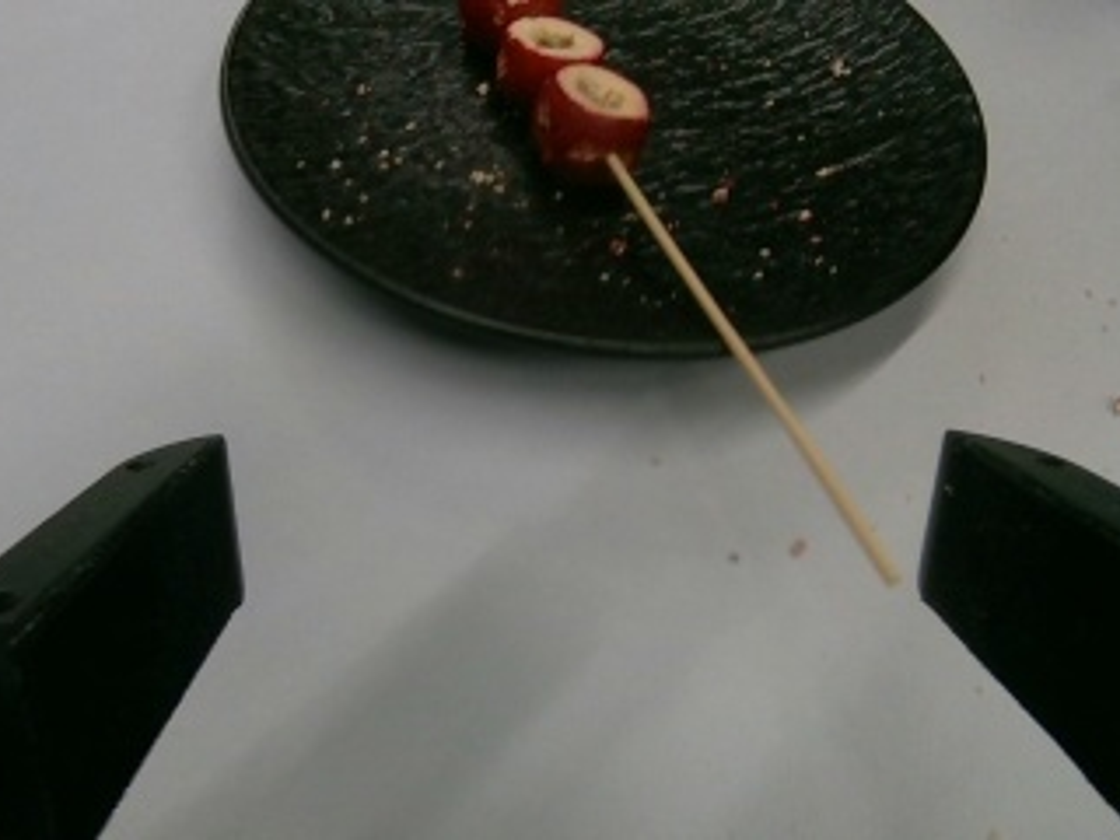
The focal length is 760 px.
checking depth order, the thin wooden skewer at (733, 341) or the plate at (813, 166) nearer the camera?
thin wooden skewer

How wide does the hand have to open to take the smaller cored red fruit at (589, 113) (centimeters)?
3

